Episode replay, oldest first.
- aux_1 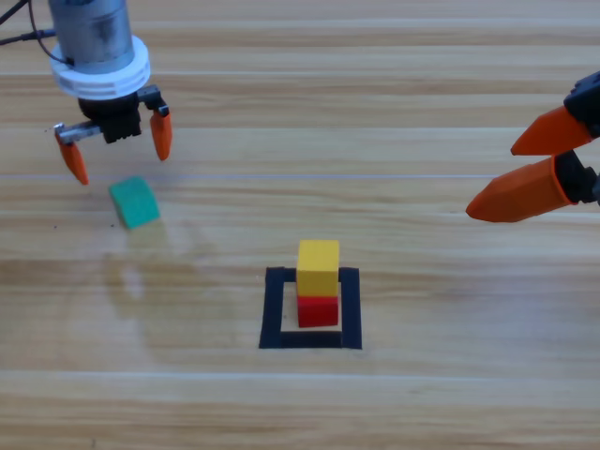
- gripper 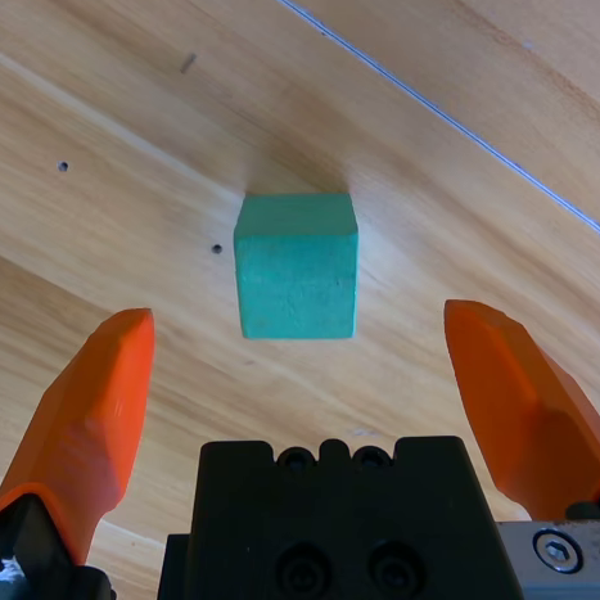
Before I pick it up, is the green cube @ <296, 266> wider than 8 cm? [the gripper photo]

No

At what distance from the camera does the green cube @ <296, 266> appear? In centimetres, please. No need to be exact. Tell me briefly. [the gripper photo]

It's about 16 cm away.

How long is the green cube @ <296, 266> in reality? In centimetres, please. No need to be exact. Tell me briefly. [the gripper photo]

around 5 cm

